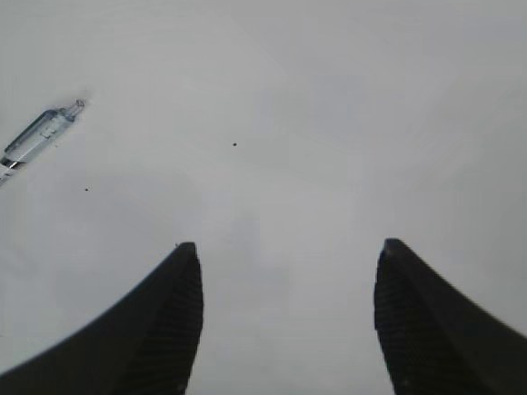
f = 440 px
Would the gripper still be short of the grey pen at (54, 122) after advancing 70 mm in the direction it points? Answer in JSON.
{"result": true}
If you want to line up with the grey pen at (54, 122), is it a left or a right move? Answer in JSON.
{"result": "left"}
